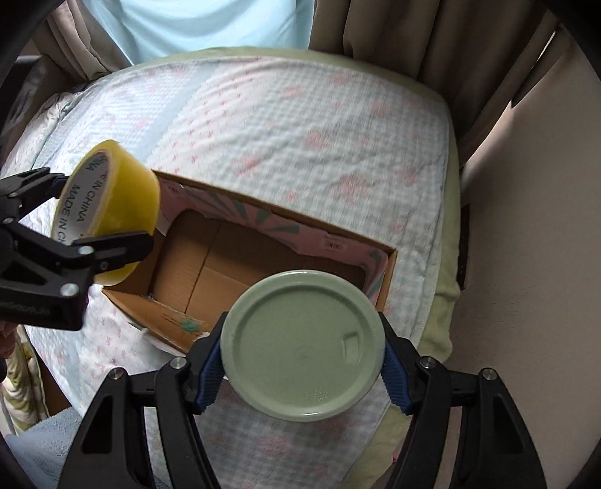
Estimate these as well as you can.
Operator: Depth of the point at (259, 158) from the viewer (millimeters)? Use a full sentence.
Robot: Along the camera's viewing axis, the point at (259, 158) is 346 mm out.
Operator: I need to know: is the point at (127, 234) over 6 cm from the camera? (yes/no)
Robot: yes
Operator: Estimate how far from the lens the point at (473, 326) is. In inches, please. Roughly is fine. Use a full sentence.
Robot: The estimated depth of the point at (473, 326) from the camera is 15 in.
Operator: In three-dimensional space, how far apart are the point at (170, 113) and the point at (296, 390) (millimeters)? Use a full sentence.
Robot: The point at (170, 113) and the point at (296, 390) sit about 573 mm from each other.
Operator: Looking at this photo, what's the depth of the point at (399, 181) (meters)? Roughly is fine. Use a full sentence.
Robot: In this image, the depth of the point at (399, 181) is roughly 0.33 m.
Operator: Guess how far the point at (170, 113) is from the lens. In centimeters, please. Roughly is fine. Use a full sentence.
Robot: Looking through the camera, the point at (170, 113) is about 39 cm away.
